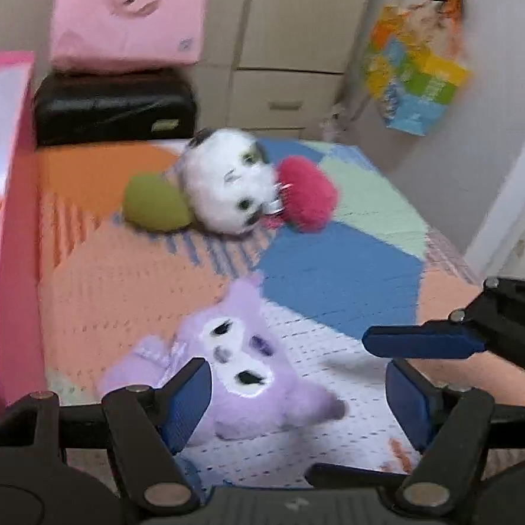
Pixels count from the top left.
**The red pompom is where the white panda plush has to end up. Which way does it move, left or right?**
Right

**Is the white panda plush too wide to grasp if the fingers open to 9 centimetres?**
No

**Moving the lilac plush toy toward the white panda plush: up or down, as seen in the picture?**
Up

**Toward the lilac plush toy, does the red pompom need to move up or down in the image?**
Down

